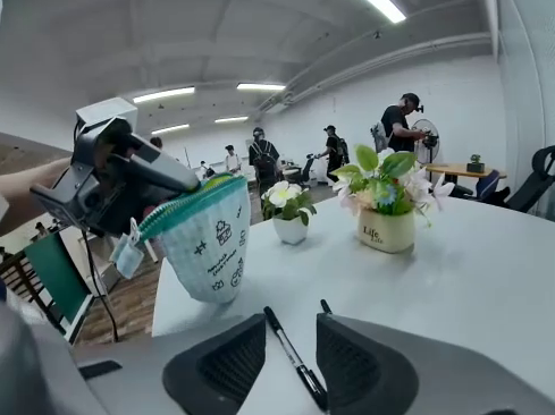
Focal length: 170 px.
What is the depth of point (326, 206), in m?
0.664
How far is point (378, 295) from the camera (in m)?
0.227
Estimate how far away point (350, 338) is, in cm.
7.1
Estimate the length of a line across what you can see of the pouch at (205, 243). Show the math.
Real size ≈ 12.4 cm
Endpoints: (173, 271), (250, 206)
Size in the image = √((250 − 173)² + (271 − 206)²) = 101 px
